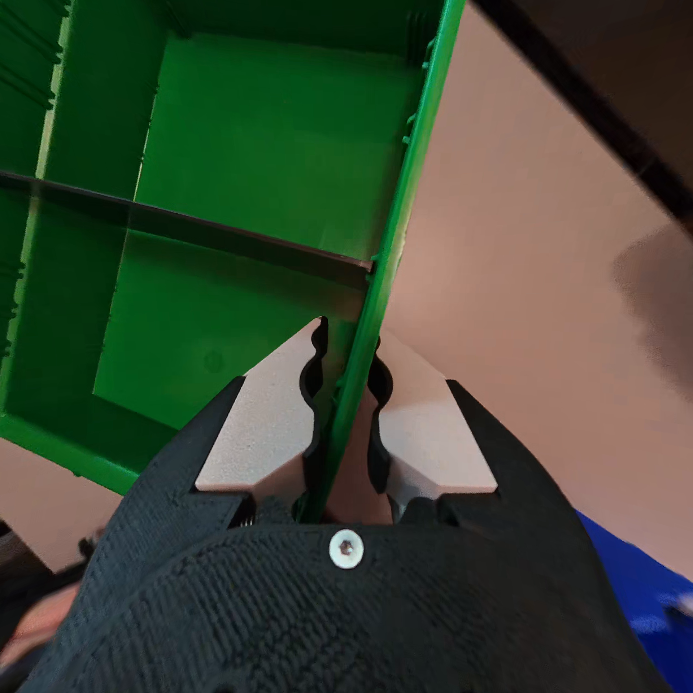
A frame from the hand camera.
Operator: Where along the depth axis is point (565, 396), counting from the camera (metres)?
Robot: 0.231
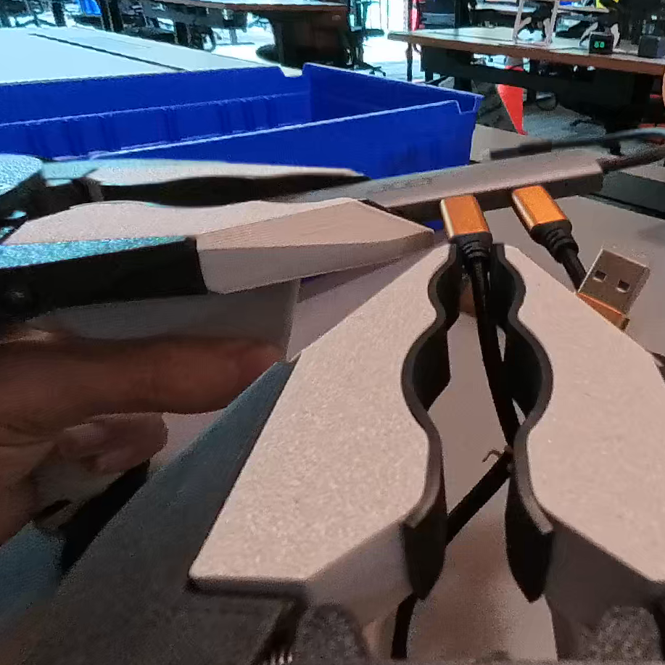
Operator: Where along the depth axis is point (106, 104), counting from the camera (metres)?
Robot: 0.479
